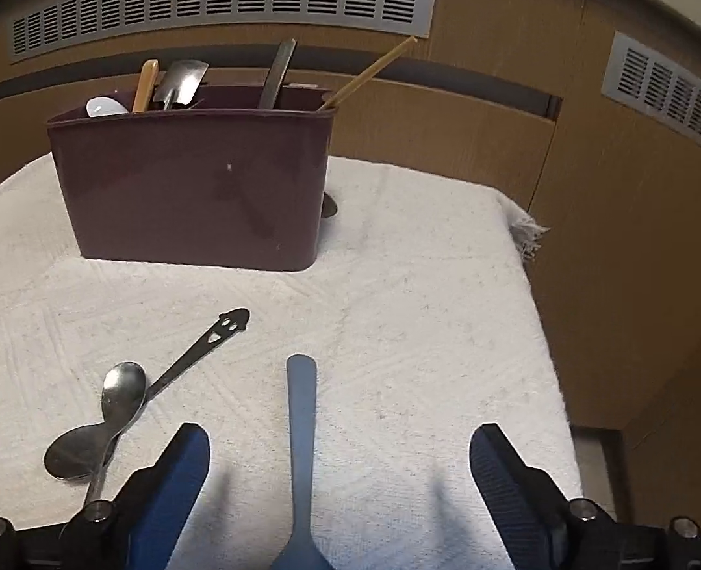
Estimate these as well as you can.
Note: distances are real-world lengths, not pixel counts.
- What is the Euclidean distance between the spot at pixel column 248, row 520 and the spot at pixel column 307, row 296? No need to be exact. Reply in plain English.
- Measured point to point, the spot at pixel column 248, row 520 and the spot at pixel column 307, row 296 are 138mm apart.
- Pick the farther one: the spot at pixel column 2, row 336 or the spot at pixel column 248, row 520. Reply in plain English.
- Between the spot at pixel column 2, row 336 and the spot at pixel column 248, row 520, the one lying at greater depth is the spot at pixel column 2, row 336.
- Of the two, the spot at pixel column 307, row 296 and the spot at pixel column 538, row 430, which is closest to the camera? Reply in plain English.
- Between the spot at pixel column 307, row 296 and the spot at pixel column 538, row 430, the one closer to the camera is the spot at pixel column 538, row 430.
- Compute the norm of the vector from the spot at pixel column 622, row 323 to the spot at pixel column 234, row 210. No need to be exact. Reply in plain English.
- Between the spot at pixel column 622, row 323 and the spot at pixel column 234, row 210, the distance is 568mm.
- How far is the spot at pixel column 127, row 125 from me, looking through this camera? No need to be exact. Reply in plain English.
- The spot at pixel column 127, row 125 appears at a camera distance of 189mm.
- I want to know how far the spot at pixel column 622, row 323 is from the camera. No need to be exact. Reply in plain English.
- The camera is separated from the spot at pixel column 622, row 323 by 508mm.
